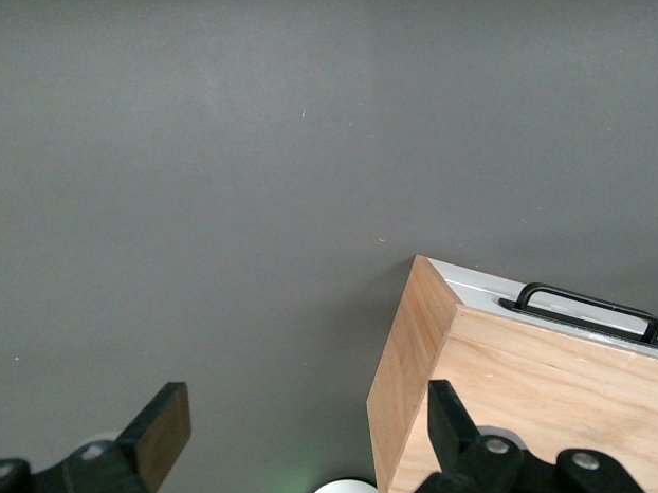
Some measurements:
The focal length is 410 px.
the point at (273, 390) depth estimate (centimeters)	65.2
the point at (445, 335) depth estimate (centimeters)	40.4
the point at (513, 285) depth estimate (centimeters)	56.8
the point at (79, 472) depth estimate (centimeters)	9.8
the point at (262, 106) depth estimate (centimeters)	55.5
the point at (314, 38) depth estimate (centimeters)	53.5
